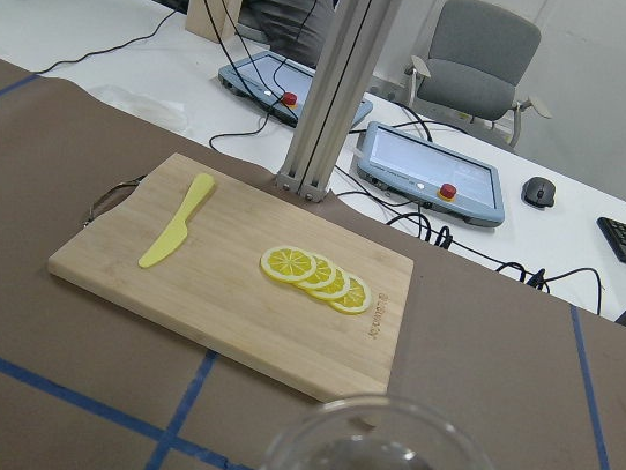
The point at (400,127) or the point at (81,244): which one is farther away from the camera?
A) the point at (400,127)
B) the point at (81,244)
A)

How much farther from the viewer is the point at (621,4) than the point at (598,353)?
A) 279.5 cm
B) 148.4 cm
B)

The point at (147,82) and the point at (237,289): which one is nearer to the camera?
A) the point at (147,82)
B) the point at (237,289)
B)

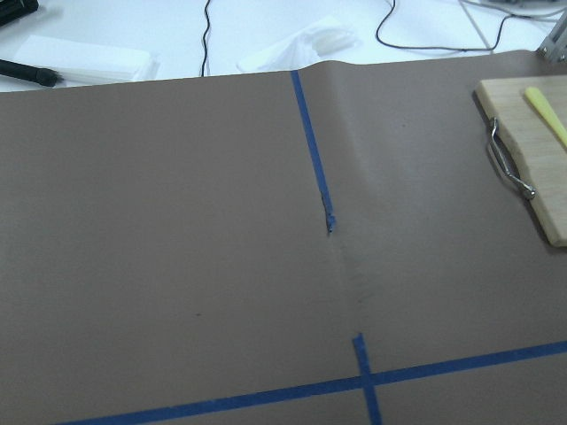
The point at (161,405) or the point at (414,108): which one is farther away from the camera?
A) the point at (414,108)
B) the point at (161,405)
A)

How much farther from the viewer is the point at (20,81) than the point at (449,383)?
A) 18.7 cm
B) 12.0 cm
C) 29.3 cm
C)

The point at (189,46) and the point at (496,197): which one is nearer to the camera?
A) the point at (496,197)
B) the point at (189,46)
A)

